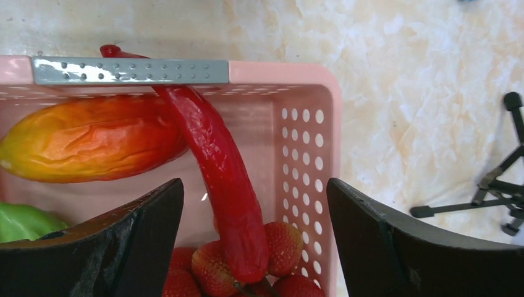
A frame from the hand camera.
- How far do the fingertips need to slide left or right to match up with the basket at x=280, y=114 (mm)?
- Right: 19 millimeters
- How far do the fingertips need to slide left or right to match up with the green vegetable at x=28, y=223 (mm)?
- Left: 131 millimeters
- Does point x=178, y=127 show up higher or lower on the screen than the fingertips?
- Higher
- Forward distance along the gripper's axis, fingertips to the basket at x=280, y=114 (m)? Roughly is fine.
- About 0.08 meters
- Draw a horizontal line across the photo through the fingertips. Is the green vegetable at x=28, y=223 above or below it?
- Below
